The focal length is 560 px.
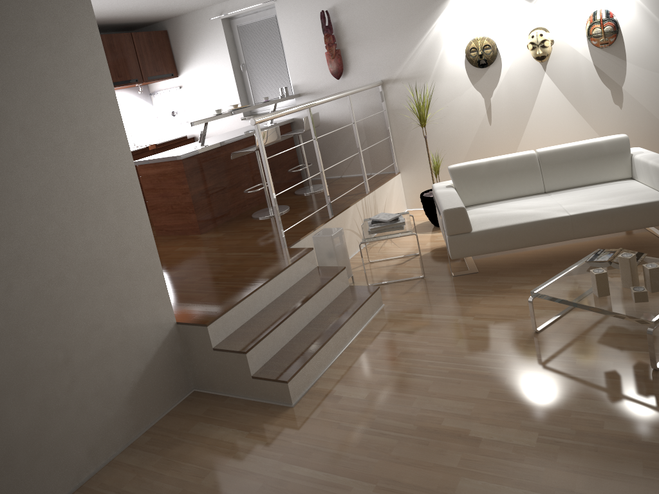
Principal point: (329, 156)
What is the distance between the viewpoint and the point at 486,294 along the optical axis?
12.9 feet

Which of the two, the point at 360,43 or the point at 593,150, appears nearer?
the point at 593,150

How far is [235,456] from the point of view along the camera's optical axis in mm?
2768

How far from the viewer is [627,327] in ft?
10.4

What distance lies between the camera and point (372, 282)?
4.57 m

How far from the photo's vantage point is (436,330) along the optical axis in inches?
141

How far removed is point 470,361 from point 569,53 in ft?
10.7

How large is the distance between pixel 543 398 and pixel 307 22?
4800 millimetres

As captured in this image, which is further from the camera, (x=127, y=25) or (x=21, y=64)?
(x=127, y=25)

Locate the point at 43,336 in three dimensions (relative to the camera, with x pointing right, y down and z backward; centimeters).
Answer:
(-138, 86, -271)

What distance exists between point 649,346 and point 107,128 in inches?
118

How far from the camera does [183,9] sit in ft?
22.8

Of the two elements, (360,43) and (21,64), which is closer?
(21,64)

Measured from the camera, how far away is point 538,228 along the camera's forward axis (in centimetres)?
407

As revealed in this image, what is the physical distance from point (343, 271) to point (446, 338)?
96 centimetres

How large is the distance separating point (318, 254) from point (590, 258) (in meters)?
1.99

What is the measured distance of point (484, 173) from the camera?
15.4 feet

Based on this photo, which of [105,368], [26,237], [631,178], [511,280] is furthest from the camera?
[631,178]

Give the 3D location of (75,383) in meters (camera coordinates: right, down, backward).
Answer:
(-1.27, 1.13, -2.83)

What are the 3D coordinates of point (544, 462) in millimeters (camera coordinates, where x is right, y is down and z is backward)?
(886, 1260, -2320)

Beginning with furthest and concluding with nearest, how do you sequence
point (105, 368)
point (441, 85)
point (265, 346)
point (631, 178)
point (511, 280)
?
point (441, 85), point (631, 178), point (511, 280), point (265, 346), point (105, 368)

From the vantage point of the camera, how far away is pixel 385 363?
3.32m

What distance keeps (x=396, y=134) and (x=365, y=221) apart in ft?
5.45
